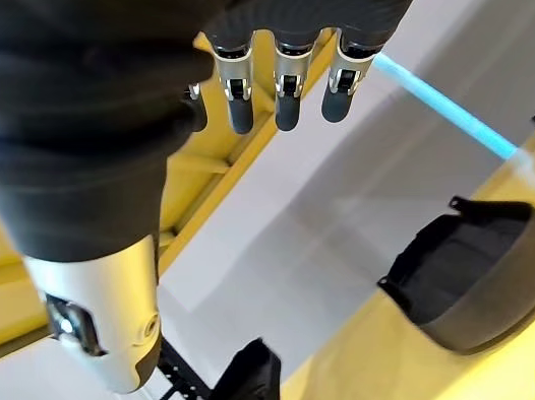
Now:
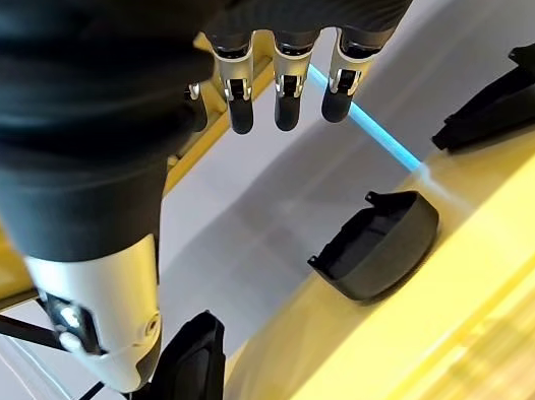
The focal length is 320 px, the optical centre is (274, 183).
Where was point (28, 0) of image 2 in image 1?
on the gripper
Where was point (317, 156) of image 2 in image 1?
[380, 147]
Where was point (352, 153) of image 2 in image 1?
[422, 140]
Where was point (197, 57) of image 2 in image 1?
on the gripper
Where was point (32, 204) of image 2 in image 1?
on the gripper
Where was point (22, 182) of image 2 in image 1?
on the gripper
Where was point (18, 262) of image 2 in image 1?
hidden
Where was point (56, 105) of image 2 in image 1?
on the gripper
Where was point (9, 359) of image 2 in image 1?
hidden
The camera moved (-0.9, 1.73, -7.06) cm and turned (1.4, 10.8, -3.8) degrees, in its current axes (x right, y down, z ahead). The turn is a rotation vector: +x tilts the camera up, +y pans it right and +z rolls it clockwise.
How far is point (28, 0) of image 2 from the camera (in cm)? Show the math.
In image 1: it moves with the camera, so can't triangulate
Estimated depth ≈ 4.2 cm
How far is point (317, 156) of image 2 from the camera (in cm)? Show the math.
In image 1: (380, 147)
Lens distortion: small
Without the rotation = (380, 147) rotated by (-1.4, -10.8, 3.8) degrees = (318, 161)
Disparity in y = 161 - 156 = 5 px, too small to triangulate
Estimated depth ≈ 88.4 cm
